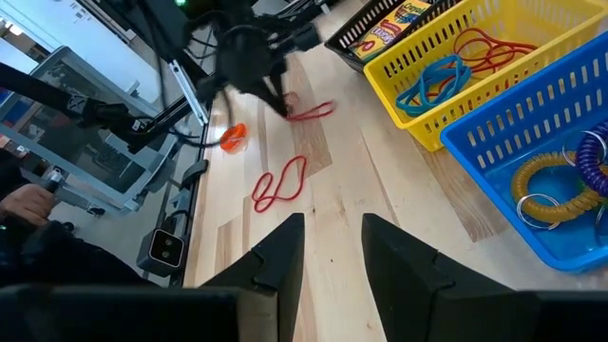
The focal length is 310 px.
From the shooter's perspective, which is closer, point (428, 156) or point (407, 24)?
point (428, 156)

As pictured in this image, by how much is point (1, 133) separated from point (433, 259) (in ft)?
5.628

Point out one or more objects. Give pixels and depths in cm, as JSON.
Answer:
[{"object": "crayon box", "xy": [394, 22], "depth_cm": 37.7}]

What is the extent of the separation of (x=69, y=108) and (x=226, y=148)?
1.473ft

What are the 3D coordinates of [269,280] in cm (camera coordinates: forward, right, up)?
(6.0, -0.7, -2.1)

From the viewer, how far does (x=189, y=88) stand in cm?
64.9

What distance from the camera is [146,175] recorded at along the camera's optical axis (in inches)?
64.32

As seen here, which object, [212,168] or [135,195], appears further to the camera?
[135,195]

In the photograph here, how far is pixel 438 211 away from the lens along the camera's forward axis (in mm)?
249

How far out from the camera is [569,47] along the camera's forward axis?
0.212 metres

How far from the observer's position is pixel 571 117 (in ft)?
0.720

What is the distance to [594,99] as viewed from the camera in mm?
212

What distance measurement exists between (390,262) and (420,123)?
0.187 m

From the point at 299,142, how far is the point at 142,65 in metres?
4.361

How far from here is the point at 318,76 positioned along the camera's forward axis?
48.4cm

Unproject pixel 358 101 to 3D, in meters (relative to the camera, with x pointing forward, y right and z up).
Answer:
(0.391, 0.067, 0.091)

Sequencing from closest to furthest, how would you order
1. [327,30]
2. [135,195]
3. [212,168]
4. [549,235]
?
[549,235], [212,168], [327,30], [135,195]

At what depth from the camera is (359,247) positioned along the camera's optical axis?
27.3 cm
